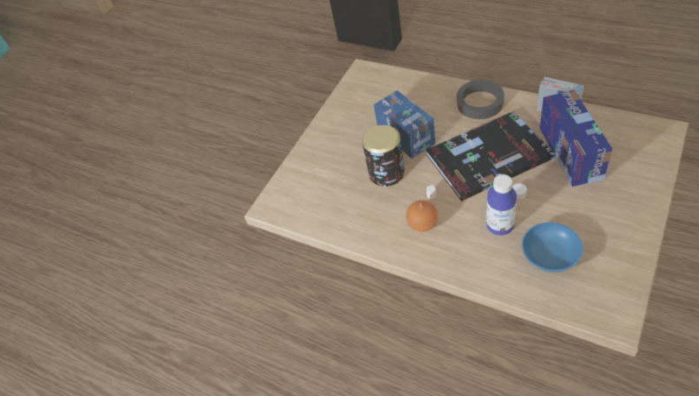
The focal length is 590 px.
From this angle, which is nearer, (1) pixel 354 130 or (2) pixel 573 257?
(2) pixel 573 257

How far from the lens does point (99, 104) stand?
265.3 centimetres

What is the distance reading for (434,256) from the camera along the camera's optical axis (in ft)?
3.51

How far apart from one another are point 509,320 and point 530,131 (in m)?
0.70

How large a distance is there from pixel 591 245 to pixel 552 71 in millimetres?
1459

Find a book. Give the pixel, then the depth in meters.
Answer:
(489, 154), 1.181 meters

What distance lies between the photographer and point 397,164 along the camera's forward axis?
1.15m

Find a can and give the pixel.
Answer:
(384, 155)

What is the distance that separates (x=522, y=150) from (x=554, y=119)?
0.09 meters

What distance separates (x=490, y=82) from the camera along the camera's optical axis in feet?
4.25

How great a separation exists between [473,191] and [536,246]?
162 millimetres

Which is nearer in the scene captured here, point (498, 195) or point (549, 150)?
point (498, 195)

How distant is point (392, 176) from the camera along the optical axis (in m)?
1.16

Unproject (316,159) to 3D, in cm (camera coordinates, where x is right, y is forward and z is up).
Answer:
(-7.1, 127.1, 8.5)

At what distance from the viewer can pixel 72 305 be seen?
1.99 meters

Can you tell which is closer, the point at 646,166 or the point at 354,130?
the point at 646,166

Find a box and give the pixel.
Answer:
[406,123]

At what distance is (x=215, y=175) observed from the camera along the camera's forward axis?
225.6 centimetres

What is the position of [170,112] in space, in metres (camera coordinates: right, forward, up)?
(-0.774, 2.537, 0.369)

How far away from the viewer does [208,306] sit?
189.5 cm

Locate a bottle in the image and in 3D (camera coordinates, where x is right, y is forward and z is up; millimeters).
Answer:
(501,206), at (262, 1008, -14)
